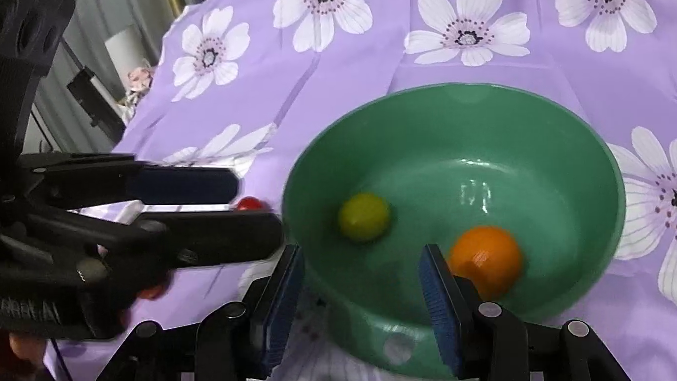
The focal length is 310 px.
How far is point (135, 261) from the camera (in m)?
0.060
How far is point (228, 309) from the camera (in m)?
0.074
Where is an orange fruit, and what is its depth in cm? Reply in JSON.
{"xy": [486, 254], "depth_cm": 15.6}
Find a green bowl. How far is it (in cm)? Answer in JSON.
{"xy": [466, 108], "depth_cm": 24.6}
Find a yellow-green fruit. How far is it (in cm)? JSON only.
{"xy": [364, 216], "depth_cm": 21.6}
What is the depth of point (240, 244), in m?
0.093
